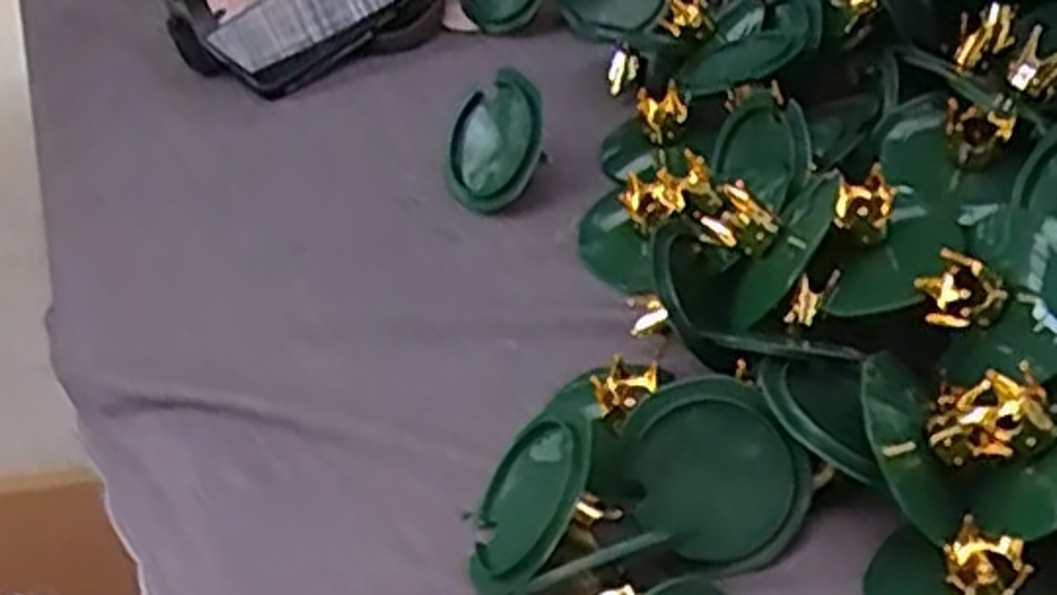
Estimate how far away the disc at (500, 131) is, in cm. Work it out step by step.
Edges: (499, 69), (499, 211)
Real span ≈ 7.7 cm
Apparent span = 211 − 69 = 142 px
Focal length ≈ 1120 px
Depth = focal length × real span / apparent span = 1120 × 7.7 / 142 = 60.7 cm
